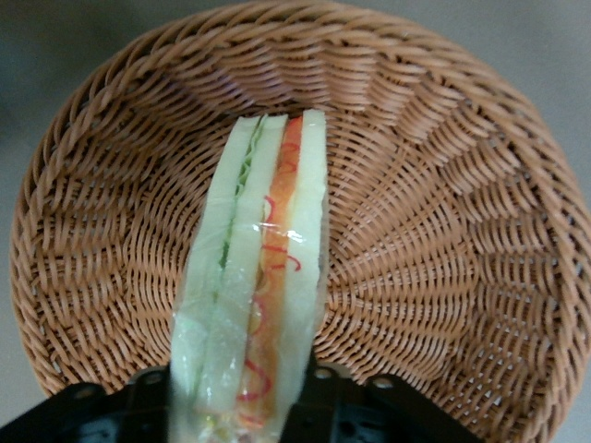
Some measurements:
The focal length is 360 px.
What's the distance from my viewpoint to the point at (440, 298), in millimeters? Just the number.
212

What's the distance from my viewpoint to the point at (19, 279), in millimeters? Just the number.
187

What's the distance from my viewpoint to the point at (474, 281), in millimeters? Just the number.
212

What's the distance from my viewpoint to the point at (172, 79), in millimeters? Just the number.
173

